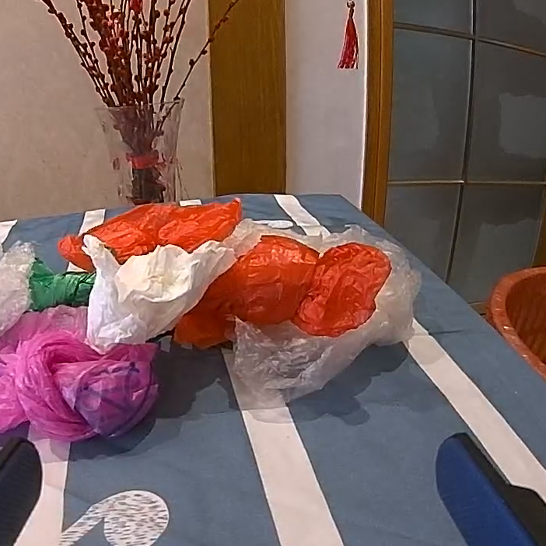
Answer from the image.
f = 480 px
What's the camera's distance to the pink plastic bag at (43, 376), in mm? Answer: 242 millimetres
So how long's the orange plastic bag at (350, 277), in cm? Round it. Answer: 6 centimetres
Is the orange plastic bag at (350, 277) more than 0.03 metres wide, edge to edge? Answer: Yes
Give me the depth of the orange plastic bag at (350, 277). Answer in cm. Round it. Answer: 27 centimetres
